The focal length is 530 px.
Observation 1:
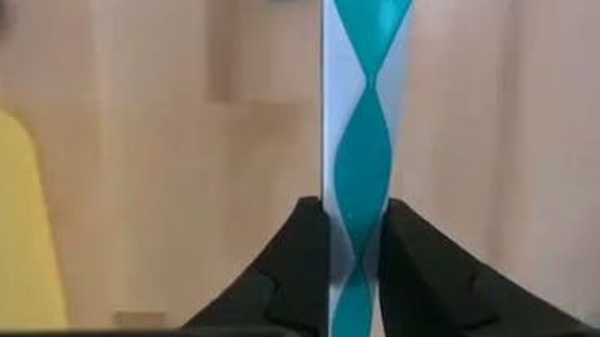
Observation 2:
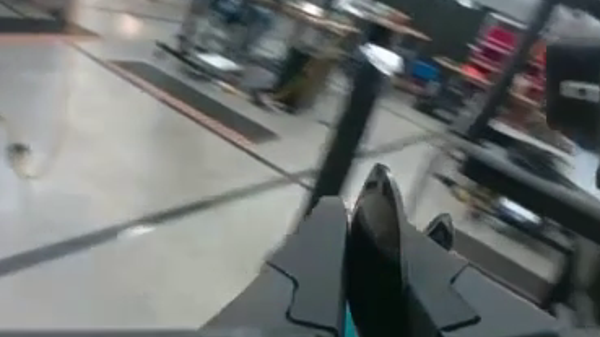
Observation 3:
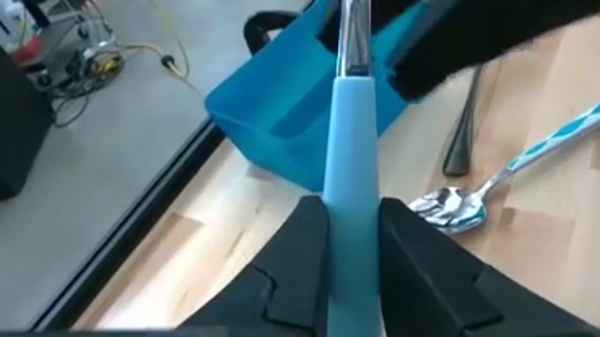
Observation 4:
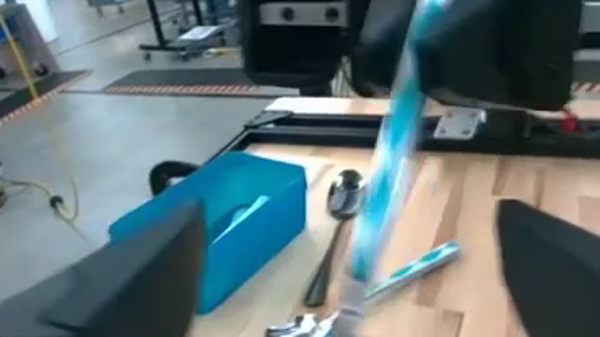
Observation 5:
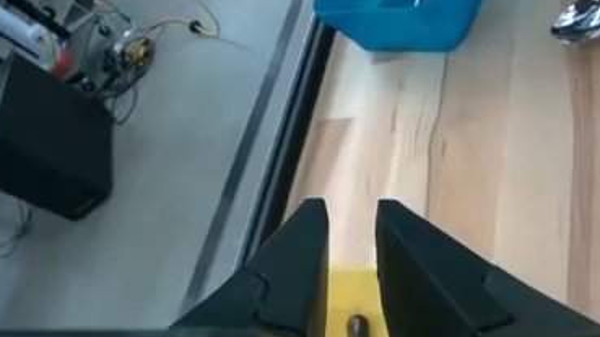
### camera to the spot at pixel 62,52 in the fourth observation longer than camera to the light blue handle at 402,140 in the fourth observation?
Yes.

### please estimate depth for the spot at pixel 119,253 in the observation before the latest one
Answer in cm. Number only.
8

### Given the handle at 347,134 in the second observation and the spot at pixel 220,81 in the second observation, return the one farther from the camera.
spot at pixel 220,81 in the second observation

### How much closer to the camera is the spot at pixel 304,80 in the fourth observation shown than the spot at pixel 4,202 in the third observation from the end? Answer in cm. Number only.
201

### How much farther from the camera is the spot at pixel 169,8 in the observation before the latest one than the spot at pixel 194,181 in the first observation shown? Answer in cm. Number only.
463

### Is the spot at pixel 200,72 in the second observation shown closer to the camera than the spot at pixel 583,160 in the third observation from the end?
No.

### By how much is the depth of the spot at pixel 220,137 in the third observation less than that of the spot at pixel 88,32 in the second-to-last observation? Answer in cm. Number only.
479

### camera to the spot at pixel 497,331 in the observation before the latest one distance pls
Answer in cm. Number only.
42

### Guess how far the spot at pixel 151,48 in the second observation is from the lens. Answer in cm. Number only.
477

